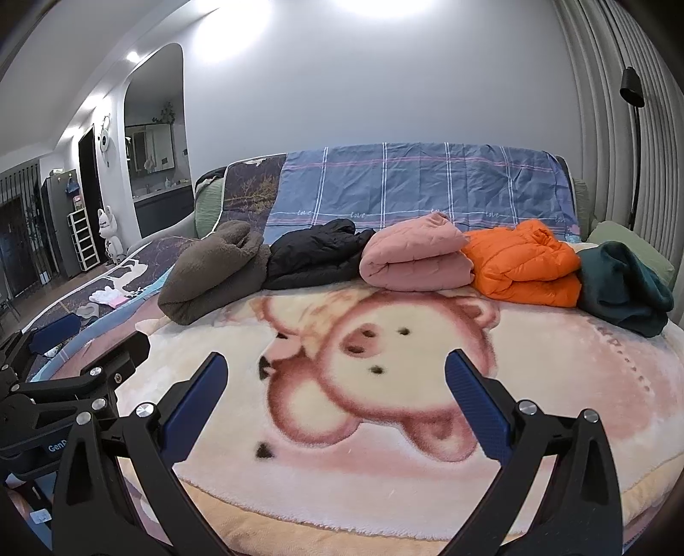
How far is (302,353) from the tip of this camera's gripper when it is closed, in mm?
248

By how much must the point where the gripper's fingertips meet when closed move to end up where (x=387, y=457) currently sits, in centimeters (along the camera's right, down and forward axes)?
(4.6, 13.5, 7.8)

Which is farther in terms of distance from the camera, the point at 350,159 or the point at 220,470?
the point at 350,159

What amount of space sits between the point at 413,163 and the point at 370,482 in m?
1.223

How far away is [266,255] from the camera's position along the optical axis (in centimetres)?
54.9

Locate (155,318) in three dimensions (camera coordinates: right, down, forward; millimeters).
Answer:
(-434, 97, 518)

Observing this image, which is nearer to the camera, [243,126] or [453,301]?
[453,301]

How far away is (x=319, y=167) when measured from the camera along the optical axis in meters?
1.245

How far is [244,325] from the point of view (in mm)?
434

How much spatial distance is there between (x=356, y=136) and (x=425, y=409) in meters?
1.354

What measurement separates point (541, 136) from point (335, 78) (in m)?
1.191

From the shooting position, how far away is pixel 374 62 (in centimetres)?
108.1

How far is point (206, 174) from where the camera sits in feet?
4.825

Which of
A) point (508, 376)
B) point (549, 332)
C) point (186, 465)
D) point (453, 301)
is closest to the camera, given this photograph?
point (186, 465)

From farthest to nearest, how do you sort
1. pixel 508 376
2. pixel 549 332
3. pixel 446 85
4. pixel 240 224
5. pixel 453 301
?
pixel 446 85 → pixel 240 224 → pixel 453 301 → pixel 549 332 → pixel 508 376

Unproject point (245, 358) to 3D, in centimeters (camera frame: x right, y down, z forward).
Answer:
(-13.5, 11.8, 35.9)

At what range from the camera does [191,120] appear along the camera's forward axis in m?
1.517

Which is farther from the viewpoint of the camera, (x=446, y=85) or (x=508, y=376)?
(x=446, y=85)

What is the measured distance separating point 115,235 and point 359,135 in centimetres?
288.6

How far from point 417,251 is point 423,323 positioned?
138 mm

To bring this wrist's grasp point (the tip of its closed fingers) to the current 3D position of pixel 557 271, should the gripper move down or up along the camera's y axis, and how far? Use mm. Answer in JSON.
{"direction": "up", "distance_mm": 47}

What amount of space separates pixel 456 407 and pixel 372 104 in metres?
1.414

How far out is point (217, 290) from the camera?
19.61 inches

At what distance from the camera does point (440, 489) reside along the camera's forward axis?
164mm

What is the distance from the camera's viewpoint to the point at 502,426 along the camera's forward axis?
0.213ft

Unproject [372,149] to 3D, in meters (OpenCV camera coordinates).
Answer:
(0.169, -0.631, 1.185)

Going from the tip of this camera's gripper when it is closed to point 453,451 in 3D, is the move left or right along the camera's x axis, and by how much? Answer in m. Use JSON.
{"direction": "right", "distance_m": 0.112}
